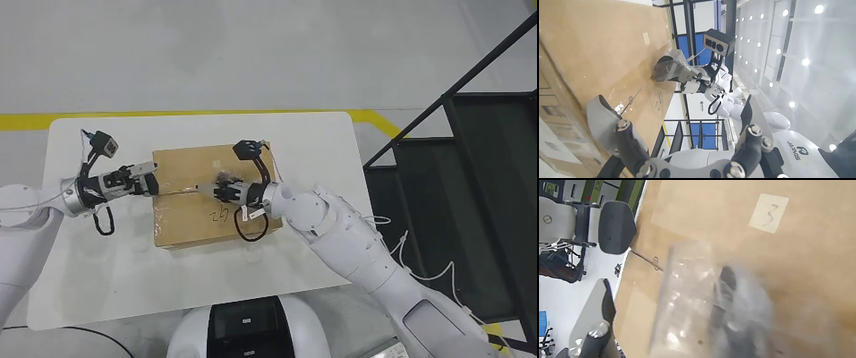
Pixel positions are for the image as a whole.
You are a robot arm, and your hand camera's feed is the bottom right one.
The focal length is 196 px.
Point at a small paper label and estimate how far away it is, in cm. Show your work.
Location: (769, 213)
Opposite edges: (761, 230), (774, 195)
Apparent size = √((774 - 761)² + (230 - 195)²) = 37 px
Physical size ≈ 2.1 cm
Distance from the camera = focal length · physical size / apparent size = 196 · 2.1 / 37 = 11.1 cm
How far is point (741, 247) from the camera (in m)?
0.121
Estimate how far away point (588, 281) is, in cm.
275.5
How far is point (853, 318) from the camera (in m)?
0.075
